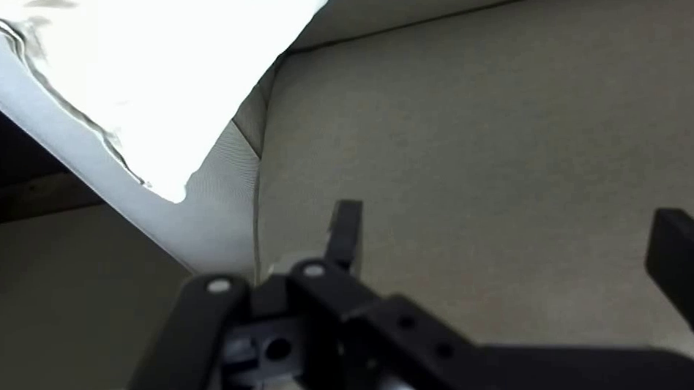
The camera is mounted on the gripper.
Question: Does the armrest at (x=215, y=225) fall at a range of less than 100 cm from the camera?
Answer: yes

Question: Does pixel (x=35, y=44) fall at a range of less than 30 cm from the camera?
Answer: no

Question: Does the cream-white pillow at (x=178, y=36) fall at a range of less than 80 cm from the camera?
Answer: yes

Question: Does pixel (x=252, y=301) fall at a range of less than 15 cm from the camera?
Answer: yes

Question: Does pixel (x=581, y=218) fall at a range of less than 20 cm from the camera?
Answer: no

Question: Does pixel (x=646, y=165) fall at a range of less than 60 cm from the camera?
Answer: yes

